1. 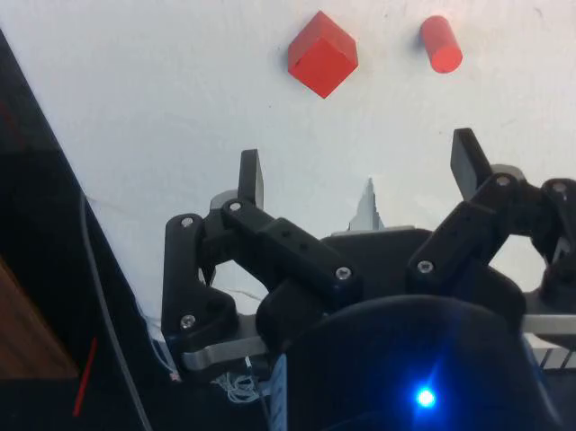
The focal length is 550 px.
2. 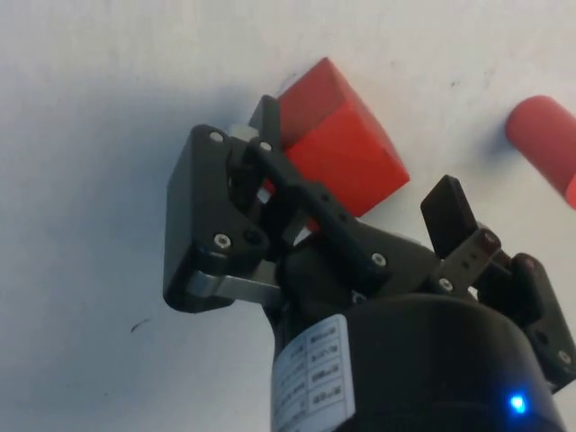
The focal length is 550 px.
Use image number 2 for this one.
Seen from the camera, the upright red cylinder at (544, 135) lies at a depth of 25.8 cm.
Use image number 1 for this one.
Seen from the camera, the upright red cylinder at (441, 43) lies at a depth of 50.8 cm.
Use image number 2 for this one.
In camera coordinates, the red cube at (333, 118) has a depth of 21.5 cm.
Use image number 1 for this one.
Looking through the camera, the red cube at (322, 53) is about 51.8 cm away.
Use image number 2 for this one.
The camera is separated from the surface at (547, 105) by 26.9 cm.
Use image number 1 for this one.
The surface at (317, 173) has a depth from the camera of 69.2 cm.
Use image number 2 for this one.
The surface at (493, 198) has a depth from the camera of 31.2 cm.
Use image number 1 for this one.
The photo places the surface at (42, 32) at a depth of 56.1 cm.
